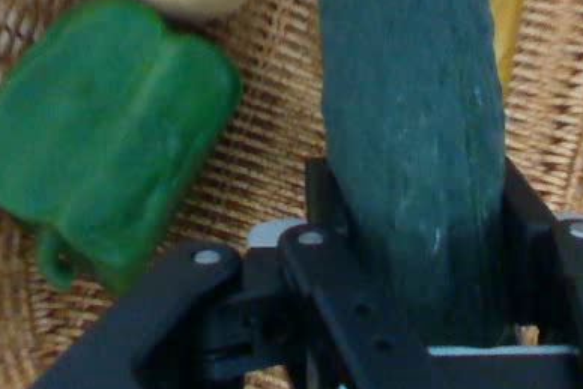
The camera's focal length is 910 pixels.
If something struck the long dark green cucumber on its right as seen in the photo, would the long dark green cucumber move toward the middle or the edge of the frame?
the middle
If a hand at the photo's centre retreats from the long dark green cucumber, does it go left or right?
left
